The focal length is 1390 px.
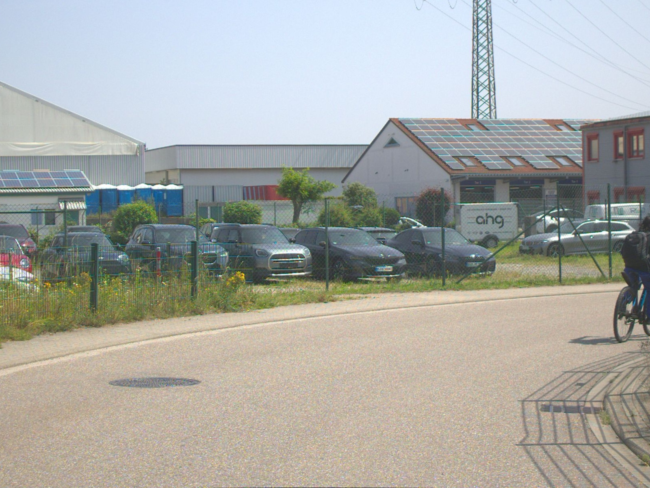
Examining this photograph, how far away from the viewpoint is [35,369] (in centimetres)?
1422

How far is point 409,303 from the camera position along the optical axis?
23546 millimetres

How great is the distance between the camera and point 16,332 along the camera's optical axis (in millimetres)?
16611

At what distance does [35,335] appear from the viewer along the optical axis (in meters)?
16.6

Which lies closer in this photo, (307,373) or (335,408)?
(335,408)

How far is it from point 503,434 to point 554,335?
8.79 m

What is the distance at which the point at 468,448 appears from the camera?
9.57 m

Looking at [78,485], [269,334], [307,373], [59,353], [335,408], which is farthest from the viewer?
[269,334]

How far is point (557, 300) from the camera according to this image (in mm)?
25079

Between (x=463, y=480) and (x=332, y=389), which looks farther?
(x=332, y=389)

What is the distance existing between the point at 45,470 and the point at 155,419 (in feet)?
7.59

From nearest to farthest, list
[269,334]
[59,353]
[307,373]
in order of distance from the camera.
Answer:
[307,373], [59,353], [269,334]

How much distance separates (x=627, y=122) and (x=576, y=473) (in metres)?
72.9

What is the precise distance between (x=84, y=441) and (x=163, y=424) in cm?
97

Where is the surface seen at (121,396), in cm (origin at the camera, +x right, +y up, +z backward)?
(-178, -132, -1217)

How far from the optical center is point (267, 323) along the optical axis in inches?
782

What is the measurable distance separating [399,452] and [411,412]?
203 centimetres

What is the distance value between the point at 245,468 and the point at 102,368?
5.89 m

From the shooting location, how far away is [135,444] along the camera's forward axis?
9.56m

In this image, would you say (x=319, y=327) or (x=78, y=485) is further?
(x=319, y=327)

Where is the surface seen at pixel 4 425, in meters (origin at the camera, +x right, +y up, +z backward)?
(-2.37, -1.33, -10.30)

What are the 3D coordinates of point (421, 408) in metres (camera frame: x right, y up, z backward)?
(0.80, -1.36, -11.60)

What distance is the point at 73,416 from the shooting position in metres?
10.9
